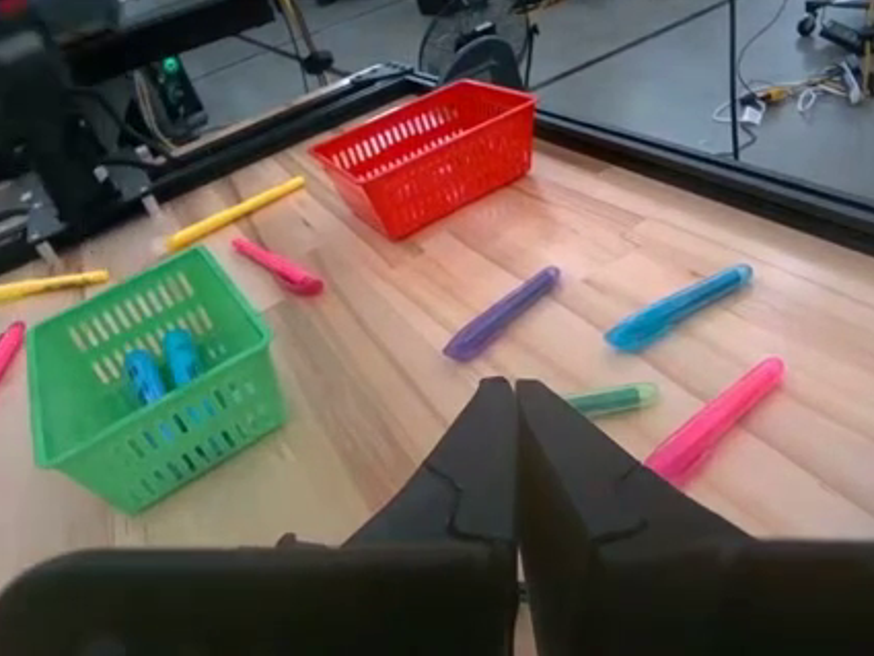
Between the pink marker @ [681, 455] and the purple marker @ [476, 336], which has the smaller pixel column number, counting from the image's left edge: the pink marker @ [681, 455] or the purple marker @ [476, 336]? -> the purple marker
Would a gripper moving from the purple marker @ [476, 336] to the pink marker @ [681, 455] need to go leftward in the frame? -> no
If the photo were rotated 90 degrees clockwise, which would be further left: the purple marker @ [476, 336] or the pink marker @ [681, 455]? -> the pink marker
